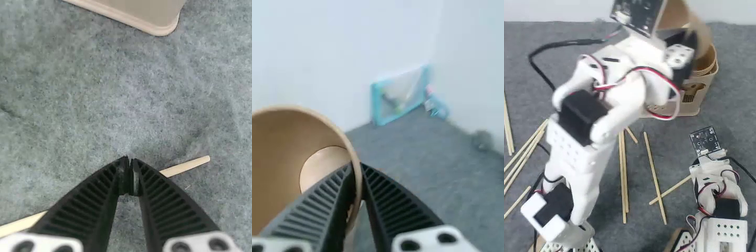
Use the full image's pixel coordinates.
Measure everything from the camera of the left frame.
How far would I have to move to get from point (23,140) to the basket @ (147,15) in a straight line, in centimetres?
Answer:
11.8 cm.
What's the distance from my viewpoint to the wooden chopstick @ (186,166), in centimetres?
Answer:
16.1 cm.
which one is more distant the basket @ (147,15) or point (176,226)
Answer:
The basket @ (147,15).
Please report the distance between the lens and point (23,140). (Unit: centimetres)
Answer:
14.8 cm.
Compute the depth of point (167,60) in camera coordinates. (Unit: centimetres)
Answer:
17.8 cm.
How far back from the lens is point (245,164), in centimetres?
Answer:
17.1 cm.
Is point (89,173) less than 30 cm away from where the picture was taken? Answer yes or no.
Answer:
Yes.
